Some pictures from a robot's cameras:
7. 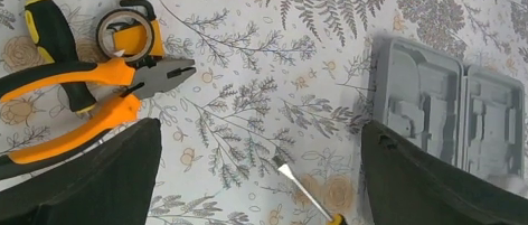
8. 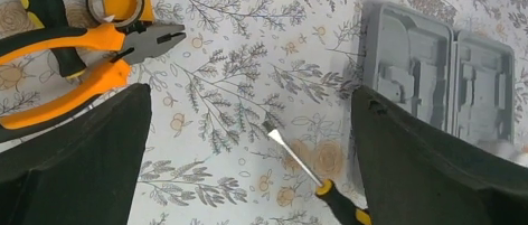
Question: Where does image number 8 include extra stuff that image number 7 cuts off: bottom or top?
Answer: Bottom.

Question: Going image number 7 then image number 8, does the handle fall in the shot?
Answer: No.

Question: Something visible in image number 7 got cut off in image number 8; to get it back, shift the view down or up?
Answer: Up.

